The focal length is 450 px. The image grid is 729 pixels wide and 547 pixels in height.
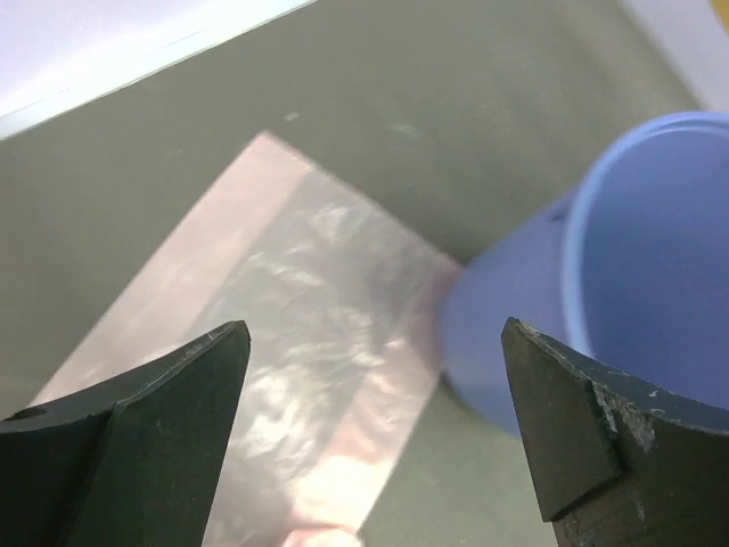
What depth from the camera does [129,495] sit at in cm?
7.9

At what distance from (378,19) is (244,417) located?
502 mm

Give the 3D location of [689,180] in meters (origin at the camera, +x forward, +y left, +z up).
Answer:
(0.332, -0.241, 0.071)

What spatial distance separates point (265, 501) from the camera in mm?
421

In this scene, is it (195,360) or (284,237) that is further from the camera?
(284,237)

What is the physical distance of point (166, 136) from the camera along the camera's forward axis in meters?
0.48

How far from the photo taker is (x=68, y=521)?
0.07 m

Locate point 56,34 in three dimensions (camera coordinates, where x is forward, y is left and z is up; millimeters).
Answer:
(418, 298, 227)

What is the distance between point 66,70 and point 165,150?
12.6 cm

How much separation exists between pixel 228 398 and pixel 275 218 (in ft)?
1.21

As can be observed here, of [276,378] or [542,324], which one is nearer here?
[542,324]

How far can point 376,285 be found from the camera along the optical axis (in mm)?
490

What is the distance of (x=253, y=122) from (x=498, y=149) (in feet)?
0.99

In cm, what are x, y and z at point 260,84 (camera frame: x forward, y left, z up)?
(51.2, 12.7, 21.9)

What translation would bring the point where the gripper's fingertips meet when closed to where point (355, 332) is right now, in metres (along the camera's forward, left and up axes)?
(0.324, 0.016, -0.042)

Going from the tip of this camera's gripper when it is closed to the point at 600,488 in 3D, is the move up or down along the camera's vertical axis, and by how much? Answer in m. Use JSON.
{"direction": "down", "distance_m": 0.022}

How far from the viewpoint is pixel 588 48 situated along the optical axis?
2.073 ft

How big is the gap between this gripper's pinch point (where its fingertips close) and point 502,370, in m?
0.22

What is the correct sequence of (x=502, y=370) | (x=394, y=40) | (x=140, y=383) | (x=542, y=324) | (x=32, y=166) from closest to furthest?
(x=140, y=383) → (x=542, y=324) → (x=502, y=370) → (x=32, y=166) → (x=394, y=40)

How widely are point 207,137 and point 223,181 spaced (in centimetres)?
5.5

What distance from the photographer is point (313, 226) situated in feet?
1.60

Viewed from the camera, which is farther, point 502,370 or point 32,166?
point 32,166

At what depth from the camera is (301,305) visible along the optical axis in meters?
0.47

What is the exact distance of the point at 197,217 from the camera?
0.46m

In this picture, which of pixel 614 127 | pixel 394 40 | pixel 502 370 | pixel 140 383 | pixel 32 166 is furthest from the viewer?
pixel 614 127

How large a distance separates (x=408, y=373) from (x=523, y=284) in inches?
8.23

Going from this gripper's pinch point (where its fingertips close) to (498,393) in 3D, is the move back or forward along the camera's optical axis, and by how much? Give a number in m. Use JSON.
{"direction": "forward", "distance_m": 0.217}
